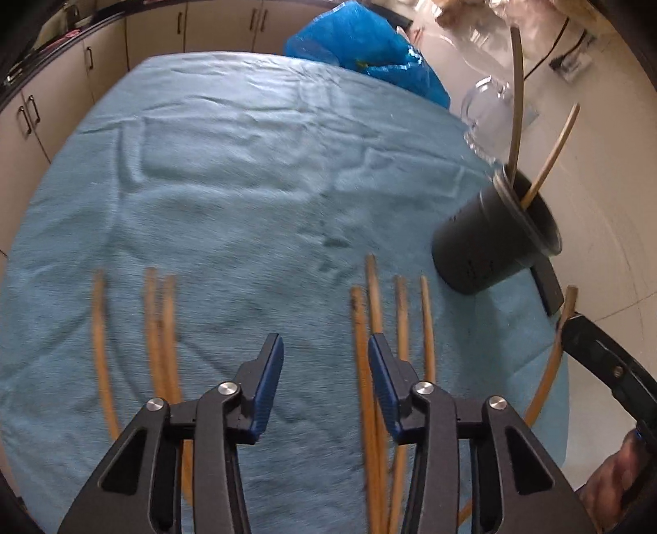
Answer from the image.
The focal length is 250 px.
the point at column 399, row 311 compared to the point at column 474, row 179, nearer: point at column 399, row 311
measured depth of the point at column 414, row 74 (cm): 38.8
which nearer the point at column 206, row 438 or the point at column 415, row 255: point at column 206, row 438
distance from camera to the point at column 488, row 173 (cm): 33.8
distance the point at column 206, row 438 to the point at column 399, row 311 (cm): 15.6
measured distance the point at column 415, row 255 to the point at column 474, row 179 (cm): 20.8
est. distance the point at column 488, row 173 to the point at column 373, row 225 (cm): 30.1
